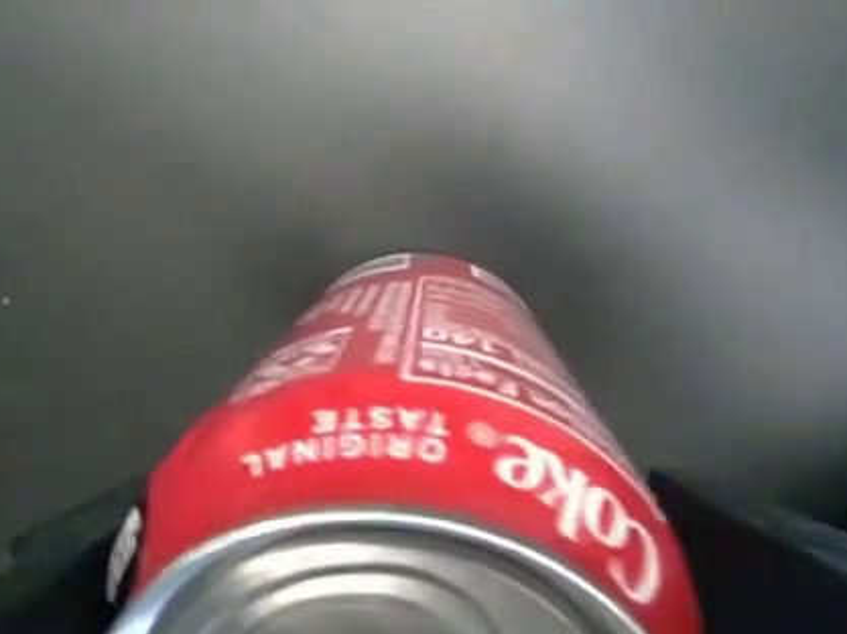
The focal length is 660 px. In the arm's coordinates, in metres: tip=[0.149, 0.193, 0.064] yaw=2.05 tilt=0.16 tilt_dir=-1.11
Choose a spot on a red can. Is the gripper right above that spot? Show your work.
Red can: at (409, 409)
Going straight down, the gripper lands at: (442, 357)
Offset right in the image ≈ 0.000 m
Offset up in the image ≈ 0.028 m, ignoring height (the point only appears below the landing spot because of the viewpoint)
Image right, in the arm's axes = (cos(yaw), sin(yaw)) = (cos(2.05), sin(2.05)) = (-0.461, 0.887)
Image up, in the arm's axes = (-sin(yaw), cos(yaw)) = (-0.887, -0.461)
Move = offset right × image right + offset up × image up = 0.000 × (-0.461, 0.887) + 0.028 × (-0.887, -0.461) = (-0.025, -0.013) m
Goal = tip + move = (0.149, 0.193) + (-0.025, -0.013) = (0.124, 0.180) m
Length of the move = √((-0.025)² + (-0.013)²) = 0.028 m
Lined up (within 0.02 m)? 0.028 ≥ 0.02, so no
